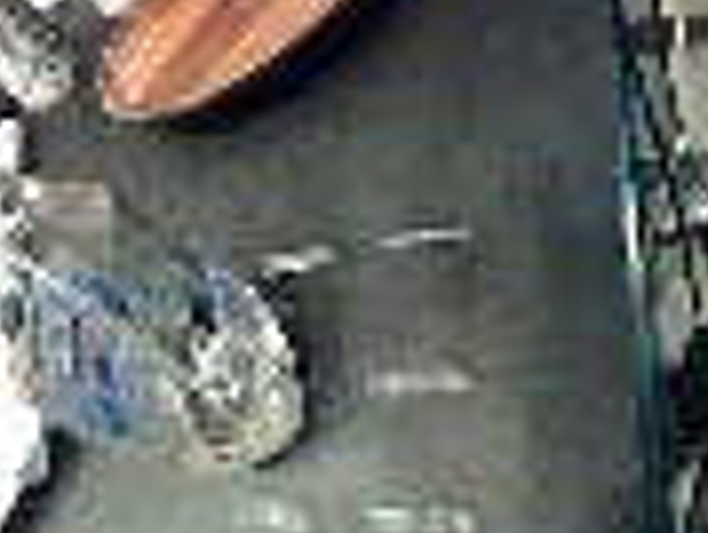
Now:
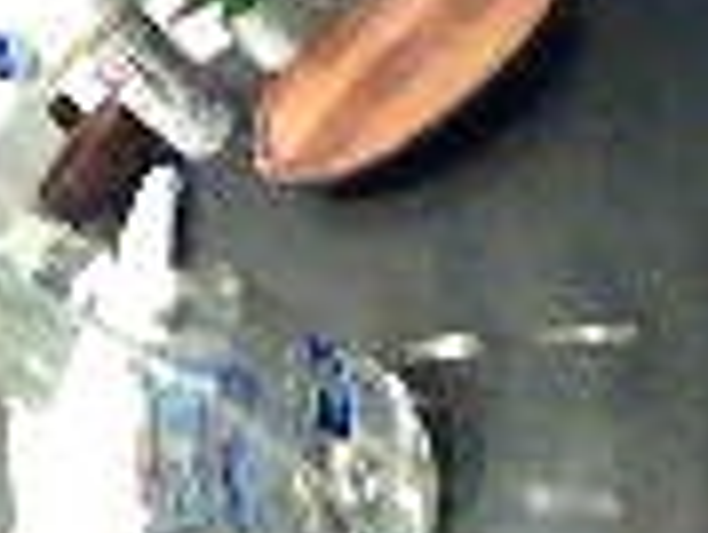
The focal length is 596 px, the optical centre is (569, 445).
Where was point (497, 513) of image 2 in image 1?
[356, 405]
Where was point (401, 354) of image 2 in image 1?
[257, 267]
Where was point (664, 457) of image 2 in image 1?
[508, 343]
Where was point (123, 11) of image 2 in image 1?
out of view
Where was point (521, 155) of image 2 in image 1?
[362, 81]
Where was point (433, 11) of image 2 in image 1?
out of view
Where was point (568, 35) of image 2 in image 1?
out of view
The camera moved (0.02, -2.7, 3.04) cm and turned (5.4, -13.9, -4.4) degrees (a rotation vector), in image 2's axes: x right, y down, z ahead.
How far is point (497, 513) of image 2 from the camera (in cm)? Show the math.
Match in image 1: (356, 405)
Lens distortion: small
Without the rotation = (356, 405) rotated by (-5.4, 13.9, 4.4) degrees = (510, 452)
Shift in y = 452 − 513 = -61 px
Pixels from centre = 452 − 445 = 7 px
Depth = (focal length × move down − pixels from centre × move ahead) / shift = (596 × (-2.7) − 7 × 3.04) / (-61) = (-1609.2 − 21.28) / (-61) = -1630.48 / (-61) = 26.7 cm
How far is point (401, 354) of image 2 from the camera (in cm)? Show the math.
Match in image 1: (257, 267)
Lens distortion: too large to triangulate
Depth by eye ≈ 31.2 cm
